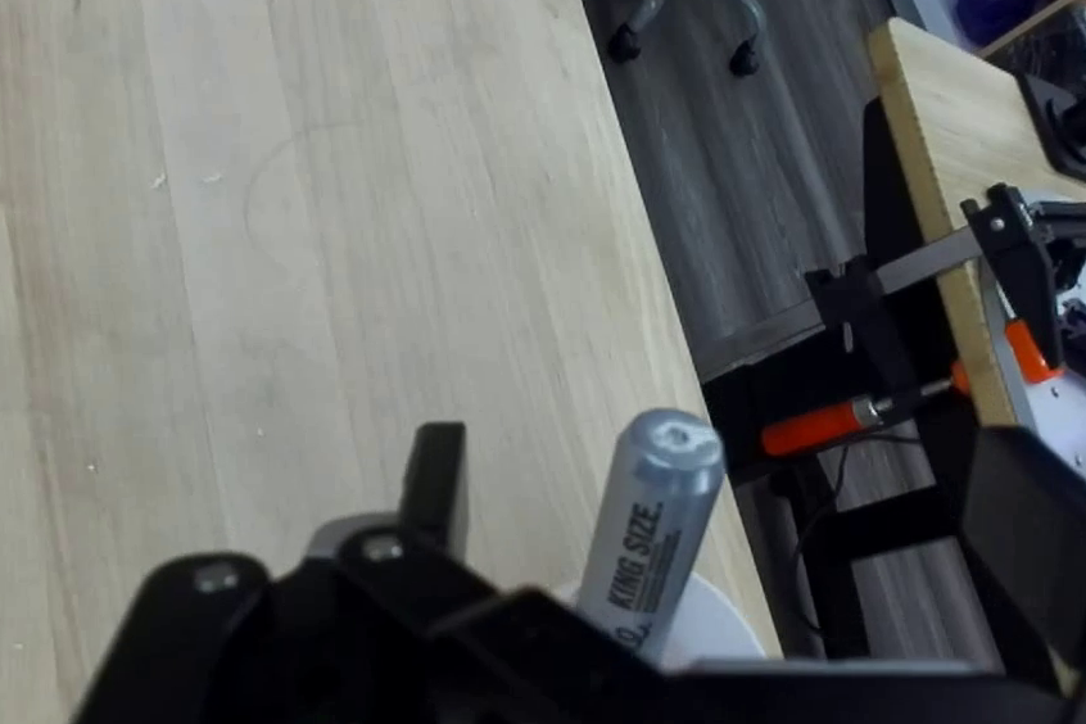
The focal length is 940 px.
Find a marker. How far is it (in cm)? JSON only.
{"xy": [663, 484], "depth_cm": 16.9}
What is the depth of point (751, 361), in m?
0.677
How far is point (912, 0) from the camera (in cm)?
273.1
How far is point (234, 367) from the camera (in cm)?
26.7
